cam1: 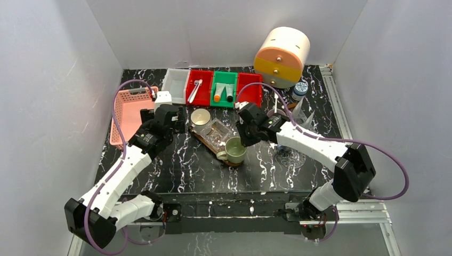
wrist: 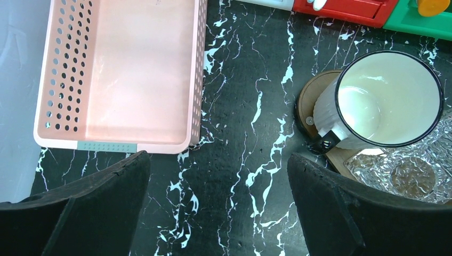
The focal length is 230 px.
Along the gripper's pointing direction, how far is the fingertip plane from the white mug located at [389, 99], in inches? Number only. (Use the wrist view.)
4.1

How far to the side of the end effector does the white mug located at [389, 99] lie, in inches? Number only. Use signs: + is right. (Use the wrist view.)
7.3

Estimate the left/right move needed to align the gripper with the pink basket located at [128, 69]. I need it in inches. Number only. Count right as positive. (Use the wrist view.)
-5.9

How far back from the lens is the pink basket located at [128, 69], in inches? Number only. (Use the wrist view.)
14.8

